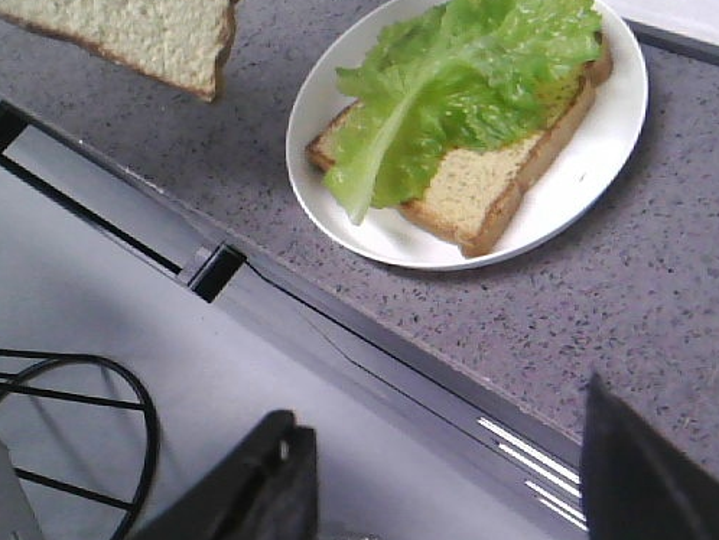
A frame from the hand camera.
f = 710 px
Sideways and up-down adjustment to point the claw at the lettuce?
10 mm to the right and 36 mm up to line up with the lettuce.
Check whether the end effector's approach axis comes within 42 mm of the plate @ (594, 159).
no
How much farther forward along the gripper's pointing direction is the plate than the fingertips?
That'd be 234 mm.
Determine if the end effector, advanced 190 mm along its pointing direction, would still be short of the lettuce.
yes
